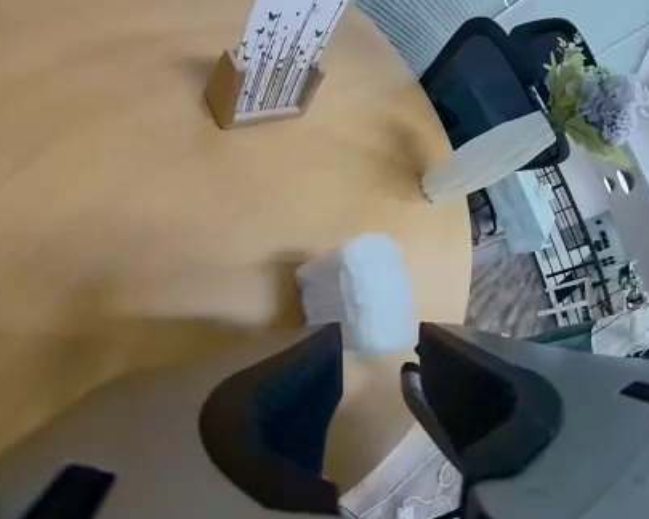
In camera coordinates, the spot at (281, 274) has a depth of 206 millimetres.
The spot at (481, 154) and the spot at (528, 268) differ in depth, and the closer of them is the spot at (481, 154).
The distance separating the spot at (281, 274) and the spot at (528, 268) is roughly 3951 millimetres.
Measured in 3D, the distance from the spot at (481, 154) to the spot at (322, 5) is 270 millimetres.
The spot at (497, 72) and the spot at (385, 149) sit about 446 millimetres from each other.
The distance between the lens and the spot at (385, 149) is 330 millimetres.
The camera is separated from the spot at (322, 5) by 134 millimetres.
